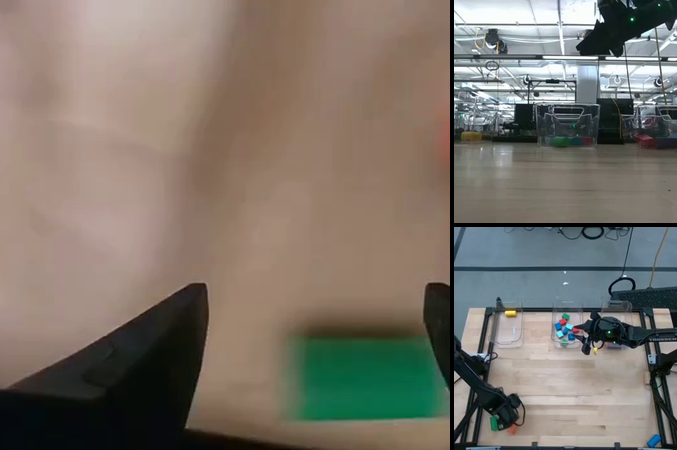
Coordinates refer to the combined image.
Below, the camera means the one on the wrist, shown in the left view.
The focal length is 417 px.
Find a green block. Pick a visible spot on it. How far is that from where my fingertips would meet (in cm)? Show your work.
Where the fingertips would meet: at (312, 305), depth ≈ 11.0 cm
Green block: at (365, 374), depth ≈ 15.0 cm
Ahead = object depth − fingertip depth = 15.0 − 11.0 = 4.0 cm
Right of the fingertips ≈ 2.3 cm
Down from the fingertips ≈ 3.2 cm
Straight-line distance = √(ahead² + right² + down²) = √(4.0² + 2.3² + 3.2²) = 5.6 cm
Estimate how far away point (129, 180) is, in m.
0.124
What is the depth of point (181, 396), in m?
0.086
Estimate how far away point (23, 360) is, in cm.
16.2
